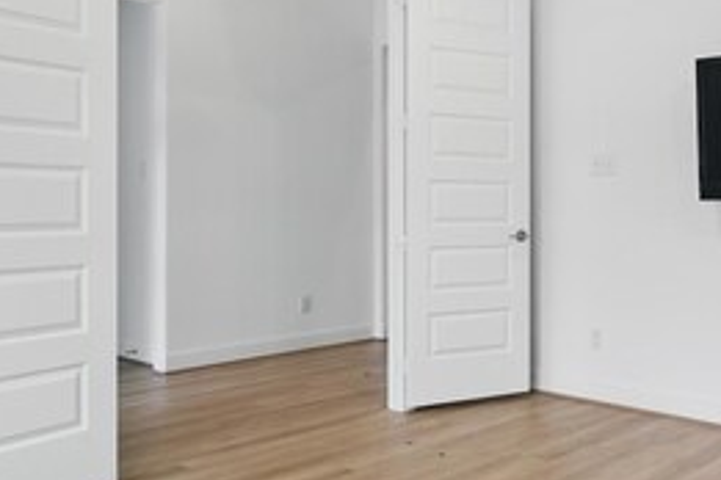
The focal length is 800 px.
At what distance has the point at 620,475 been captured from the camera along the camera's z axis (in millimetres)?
3198

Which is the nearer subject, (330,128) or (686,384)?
(686,384)

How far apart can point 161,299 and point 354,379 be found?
56.5 inches

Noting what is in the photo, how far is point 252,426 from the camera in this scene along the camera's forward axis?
14.0 feet

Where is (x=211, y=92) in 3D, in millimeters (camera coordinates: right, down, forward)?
(-985, -1046, 5873)

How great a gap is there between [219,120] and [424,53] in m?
2.05

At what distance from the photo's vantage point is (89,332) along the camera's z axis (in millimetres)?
3320

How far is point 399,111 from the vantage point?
14.4 feet

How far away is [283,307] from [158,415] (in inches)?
71.1

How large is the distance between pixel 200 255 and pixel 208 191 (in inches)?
17.5

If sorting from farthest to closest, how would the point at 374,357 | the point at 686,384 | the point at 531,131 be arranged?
the point at 374,357 > the point at 531,131 > the point at 686,384

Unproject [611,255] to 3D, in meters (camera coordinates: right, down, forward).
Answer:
(1.42, 0.08, 4.31)

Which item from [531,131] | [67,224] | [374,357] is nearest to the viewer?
[67,224]

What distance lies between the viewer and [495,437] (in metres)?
3.86

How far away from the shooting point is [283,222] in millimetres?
6277

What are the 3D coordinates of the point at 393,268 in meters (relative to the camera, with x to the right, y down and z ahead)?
(0.21, 0.15, 4.45)

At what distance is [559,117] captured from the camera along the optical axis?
4556 millimetres

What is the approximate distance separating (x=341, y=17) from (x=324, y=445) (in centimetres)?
382

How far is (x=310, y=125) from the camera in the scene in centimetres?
640

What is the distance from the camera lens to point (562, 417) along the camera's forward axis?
414 centimetres

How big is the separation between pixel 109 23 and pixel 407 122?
1.61m

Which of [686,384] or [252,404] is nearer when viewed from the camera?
[686,384]

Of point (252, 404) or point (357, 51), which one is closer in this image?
point (252, 404)
